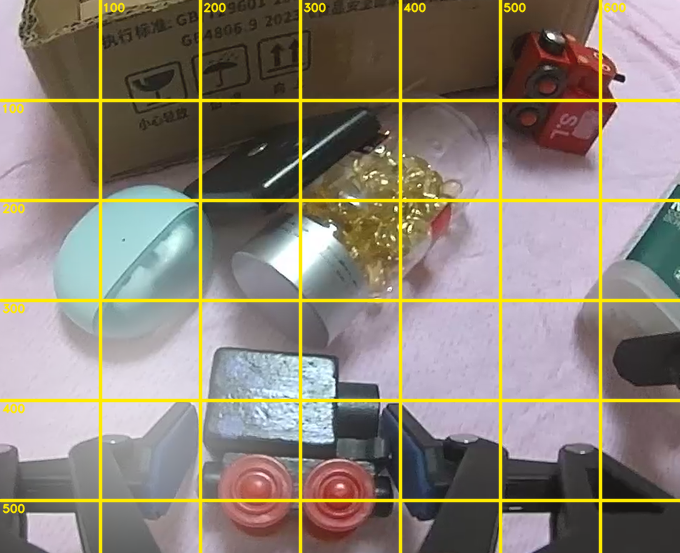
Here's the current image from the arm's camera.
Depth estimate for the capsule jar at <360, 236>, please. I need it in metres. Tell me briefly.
Close to 0.158 m.
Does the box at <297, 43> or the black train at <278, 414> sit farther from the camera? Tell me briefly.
The box is further.
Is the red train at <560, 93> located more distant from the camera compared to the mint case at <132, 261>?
Yes
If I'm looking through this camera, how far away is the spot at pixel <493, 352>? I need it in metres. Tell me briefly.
Approximately 0.182 m.
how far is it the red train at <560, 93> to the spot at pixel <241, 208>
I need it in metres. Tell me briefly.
It's about 0.149 m.
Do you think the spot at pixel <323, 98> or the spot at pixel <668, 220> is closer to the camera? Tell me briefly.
The spot at pixel <668, 220> is the nearer one.
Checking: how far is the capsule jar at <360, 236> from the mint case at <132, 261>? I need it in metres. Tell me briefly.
Straight line: 0.073 m.
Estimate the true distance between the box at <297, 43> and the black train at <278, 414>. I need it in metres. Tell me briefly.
Straight line: 0.130 m.
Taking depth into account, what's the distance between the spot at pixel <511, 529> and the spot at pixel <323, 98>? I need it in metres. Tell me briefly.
That's roughly 0.176 m.
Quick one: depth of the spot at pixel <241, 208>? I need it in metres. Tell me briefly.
It's roughly 0.159 m from the lens.
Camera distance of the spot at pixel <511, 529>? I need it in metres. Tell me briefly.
0.151 m from the camera.
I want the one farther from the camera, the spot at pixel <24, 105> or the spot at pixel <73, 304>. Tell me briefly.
The spot at pixel <24, 105> is the more distant one.
